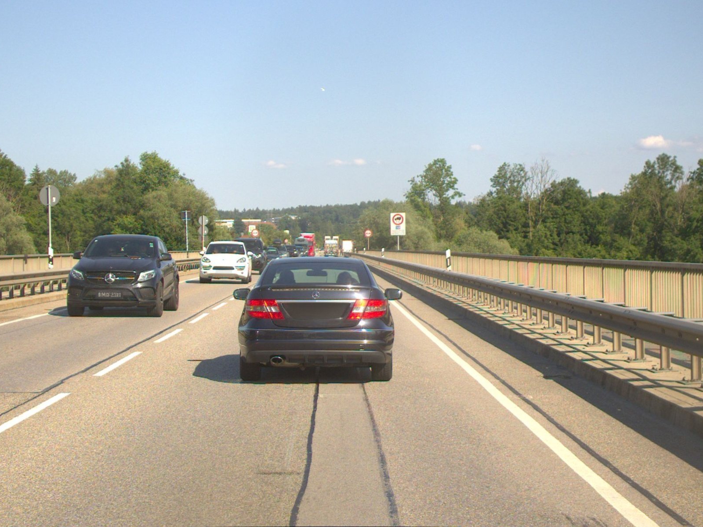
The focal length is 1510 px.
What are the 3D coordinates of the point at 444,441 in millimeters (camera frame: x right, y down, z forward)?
(733, 1390, 11878)

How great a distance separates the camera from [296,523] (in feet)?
27.4

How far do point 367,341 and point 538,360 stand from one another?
5443mm

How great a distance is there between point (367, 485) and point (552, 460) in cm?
174

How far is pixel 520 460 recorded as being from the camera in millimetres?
10840

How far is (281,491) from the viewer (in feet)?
30.7

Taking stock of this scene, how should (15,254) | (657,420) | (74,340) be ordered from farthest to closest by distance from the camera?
(15,254)
(74,340)
(657,420)

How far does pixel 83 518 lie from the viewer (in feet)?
27.4

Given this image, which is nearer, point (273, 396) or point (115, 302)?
point (273, 396)

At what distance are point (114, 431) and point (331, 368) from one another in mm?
3634

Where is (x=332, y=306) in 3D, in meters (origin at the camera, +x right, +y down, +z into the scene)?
(-0.20, 0.44, 15.35)

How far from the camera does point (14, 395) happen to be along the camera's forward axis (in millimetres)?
15238

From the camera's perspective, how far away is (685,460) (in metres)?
11.0

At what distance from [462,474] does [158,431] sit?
3.15 m

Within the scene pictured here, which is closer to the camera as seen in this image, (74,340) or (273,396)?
(273,396)

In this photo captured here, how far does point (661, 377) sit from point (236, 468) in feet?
21.8

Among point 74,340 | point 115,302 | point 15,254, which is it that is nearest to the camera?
point 74,340

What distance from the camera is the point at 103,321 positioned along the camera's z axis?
1143 inches

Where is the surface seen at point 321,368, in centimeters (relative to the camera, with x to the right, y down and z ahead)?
(-31, 107, 1543)

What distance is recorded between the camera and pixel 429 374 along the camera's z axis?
1793 centimetres

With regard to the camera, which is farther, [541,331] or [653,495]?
[541,331]

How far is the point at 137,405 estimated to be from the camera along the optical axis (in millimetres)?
14234

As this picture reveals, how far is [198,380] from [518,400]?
3.99 metres
